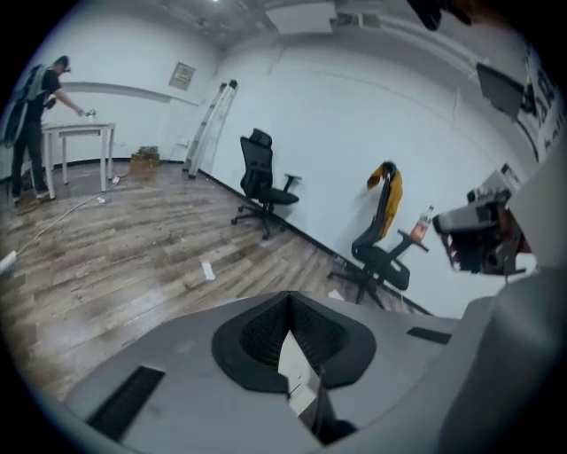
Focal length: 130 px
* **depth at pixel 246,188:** 133.1 centimetres
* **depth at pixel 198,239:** 98.9 centimetres
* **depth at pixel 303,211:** 172.4 centimetres
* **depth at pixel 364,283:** 109.1 centimetres
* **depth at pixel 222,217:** 143.9 centimetres
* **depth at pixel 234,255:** 102.4 centimetres
